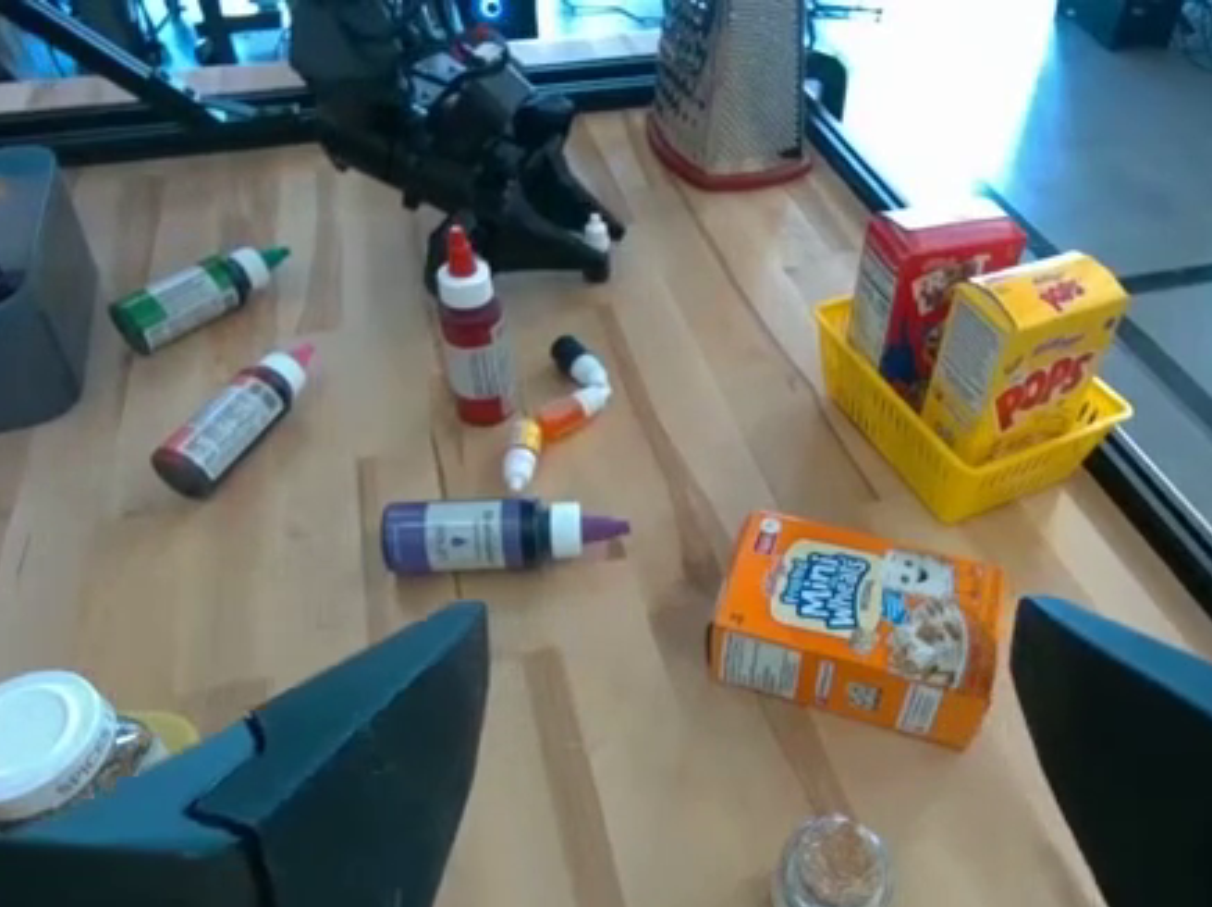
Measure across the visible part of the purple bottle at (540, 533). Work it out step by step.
Real size ≈ 11.8 cm
Endpoints: (383, 539), (627, 530)
Apparent size = √((627 - 383)² + (539 - 530)²) = 244 px
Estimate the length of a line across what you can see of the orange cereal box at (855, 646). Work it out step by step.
Real size ≈ 8.1 cm
Endpoints: (838, 711), (883, 540)
Apparent size = √((883 - 838)² + (711 - 540)²) = 177 px
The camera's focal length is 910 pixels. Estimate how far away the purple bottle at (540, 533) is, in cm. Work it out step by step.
Distance = focal length × real size / apparent size = 910 × 11.8 / 244 = 44.0 cm
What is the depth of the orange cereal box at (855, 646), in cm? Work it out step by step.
Distance = focal length × real size / apparent size = 910 × 8.1 / 177 = 41.6 cm
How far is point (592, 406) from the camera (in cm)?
53.1
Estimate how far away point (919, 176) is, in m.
2.524
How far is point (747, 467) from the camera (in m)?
0.518
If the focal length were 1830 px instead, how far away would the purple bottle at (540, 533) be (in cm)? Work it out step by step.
Distance = focal length × real size / apparent size = 1830 × 11.8 / 244 = 88.5 cm
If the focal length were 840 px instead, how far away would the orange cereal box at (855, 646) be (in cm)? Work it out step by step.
Distance = focal length × real size / apparent size = 840 × 8.1 / 177 = 38.4 cm
